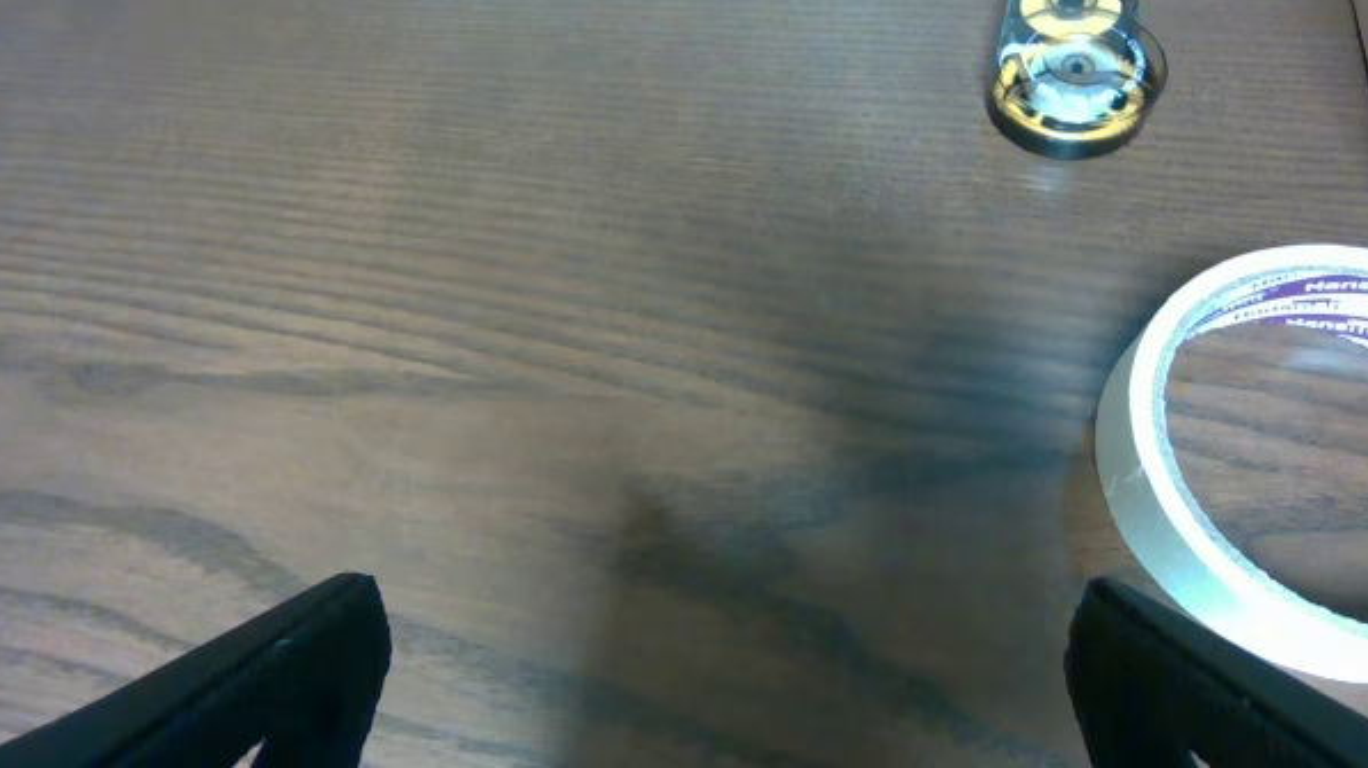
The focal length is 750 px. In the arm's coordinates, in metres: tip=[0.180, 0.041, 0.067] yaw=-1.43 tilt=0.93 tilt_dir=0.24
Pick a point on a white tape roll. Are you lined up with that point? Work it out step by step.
White tape roll: pixel (1359, 294)
Spot straight below the gripper: (761, 666)
Gap right in the picture ≈ 0.140 m
Gap up in the picture ≈ 0.076 m
Picture right, in the arm's axes = (cos(yaw), sin(yaw)) = (cos(-1.43), sin(-1.43)) = (0.140, -0.990)
Picture up, in the arm's axes = (-sin(yaw), cos(yaw)) = (0.990, 0.140)
Move = gap right × picture right + gap up × picture up = 0.140 × (0.140, -0.990) + 0.076 × (0.990, 0.140) = (0.095, -0.128) m
New position = tip + move = (0.180, 0.041) + (0.095, -0.128) = (0.275, -0.087) m
Distance to move = √(0.095² + (-0.128)²) = 0.159 m
Lined up (within 0.02 m)? 0.159 ≥ 0.02, so no
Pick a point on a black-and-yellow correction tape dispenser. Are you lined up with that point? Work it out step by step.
Black-and-yellow correction tape dispenser: pixel (1085, 69)
Spot straight below the gripper: (761, 666)
Gap right in the picture ≈ 0.097 m
Gap up in the picture ≈ 0.156 m
Picture right, in the arm's axes = (cos(yaw), sin(yaw)) = (cos(-1.43), sin(-1.43)) = (0.140, -0.990)
Picture up, in the arm's axes = (-sin(yaw), cos(yaw)) = (0.990, 0.140)
Move = gap right × picture right + gap up × picture up = 0.097 × (0.140, -0.990) + 0.156 × (0.990, 0.140) = (0.168, -0.074) m
New position = tip + move = (0.180, 0.041) + (0.168, -0.074) = (0.348, -0.033) m
Distance to move = √(0.168² + (-0.074)²) = 0.184 m
Lined up (within 0.02 m)? 0.184 ≥ 0.02, so no
